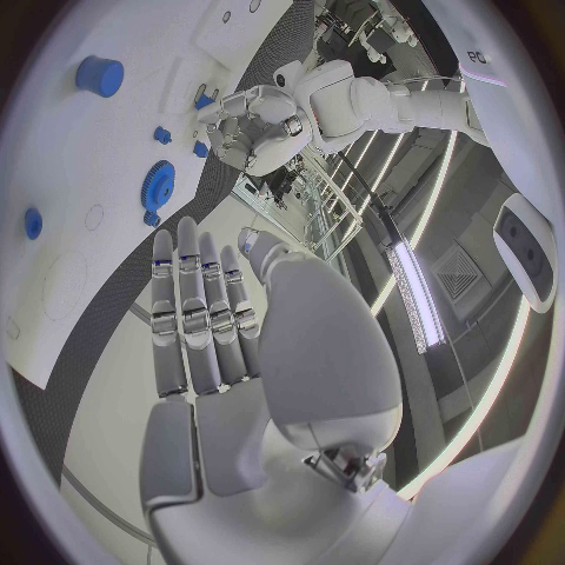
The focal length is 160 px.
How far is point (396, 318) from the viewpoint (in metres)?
2.151

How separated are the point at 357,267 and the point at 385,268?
2.436ft

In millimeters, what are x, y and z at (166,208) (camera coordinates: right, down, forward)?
(-209, -113, 248)

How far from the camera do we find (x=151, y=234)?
0.780ft

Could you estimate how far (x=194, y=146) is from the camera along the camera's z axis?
218 mm

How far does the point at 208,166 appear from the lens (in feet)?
1.087

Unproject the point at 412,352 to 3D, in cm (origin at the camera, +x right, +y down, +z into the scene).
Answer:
(199.4, 81.6, 175.9)

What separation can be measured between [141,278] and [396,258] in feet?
2.835

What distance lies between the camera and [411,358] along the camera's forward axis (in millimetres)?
1761

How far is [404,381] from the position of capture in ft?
5.892

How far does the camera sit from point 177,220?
32.2 centimetres

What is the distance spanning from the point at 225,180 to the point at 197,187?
246 millimetres

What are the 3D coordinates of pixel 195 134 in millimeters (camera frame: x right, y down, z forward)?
(-133, -196, 199)

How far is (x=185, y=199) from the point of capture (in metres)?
0.309

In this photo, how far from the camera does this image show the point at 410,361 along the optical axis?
177.6 cm
